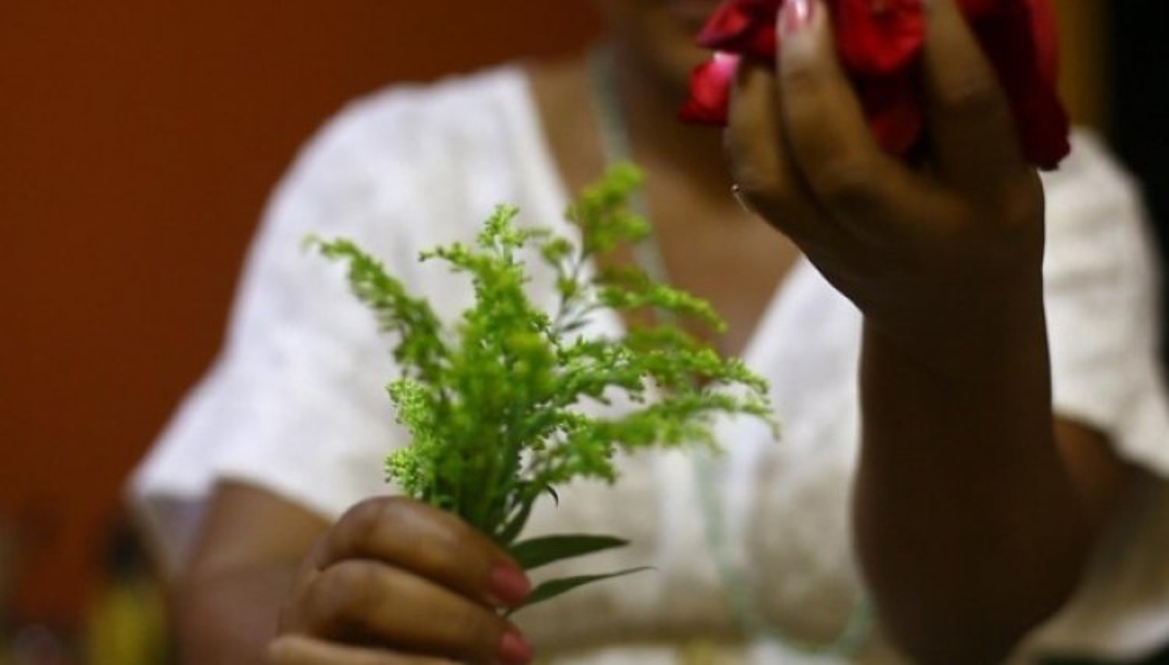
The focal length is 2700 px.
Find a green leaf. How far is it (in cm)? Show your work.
Location: (568, 586)
Edge pixels: (504, 614), (652, 567)
Size in pixels = sqrt((652 - 504)^2 + (614 - 567)^2) = 155 px
Actual size: about 5.1 cm
Depth = focal length * actual size / size in pixels = 2700 * 5.1 / 155 = 88.8 cm
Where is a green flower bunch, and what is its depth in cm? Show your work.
Location: (544, 371)
Edge pixels: (398, 415), (722, 321)
Size in pixels = sqrt((722 - 398)^2 + (415 - 321)^2) = 337 px
Actual size: about 10.4 cm
Depth = focal length * actual size / size in pixels = 2700 * 10.4 / 337 = 83.3 cm
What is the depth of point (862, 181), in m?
0.79
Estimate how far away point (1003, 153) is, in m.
0.81
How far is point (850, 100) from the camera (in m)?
0.79
